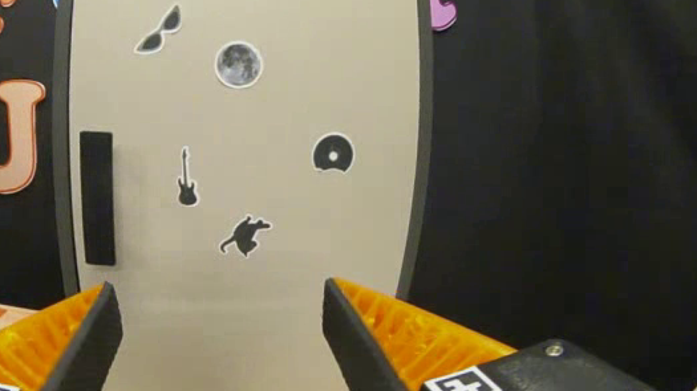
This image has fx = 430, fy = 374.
* **range the shoe cabinet at <243, 131> to the dark handle at <97, 198>:** 0.118 m.
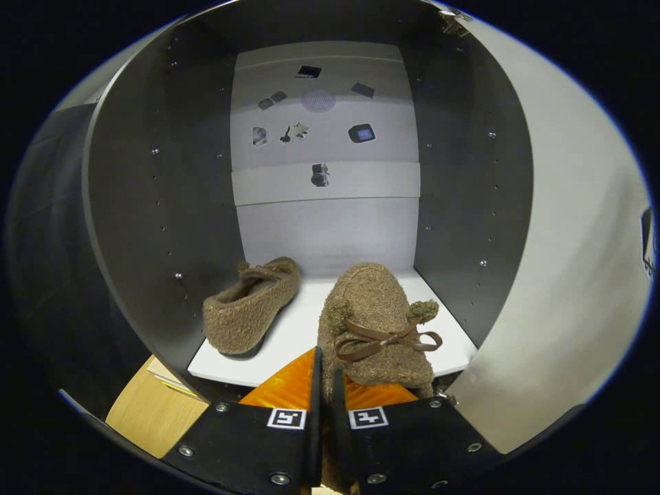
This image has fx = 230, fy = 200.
* **range the shoe cabinet at <469, 179> to the spot at <513, 210>:** 0.088 m.
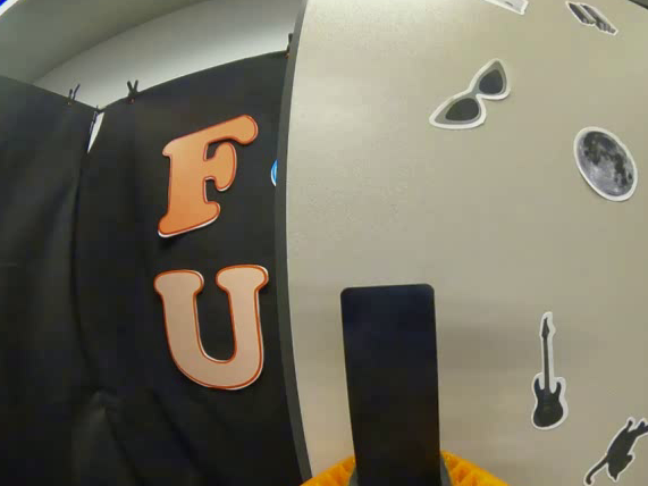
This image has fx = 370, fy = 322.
* **range the spot at <266, 472> to the spot at <171, 343>:** 0.397 m.
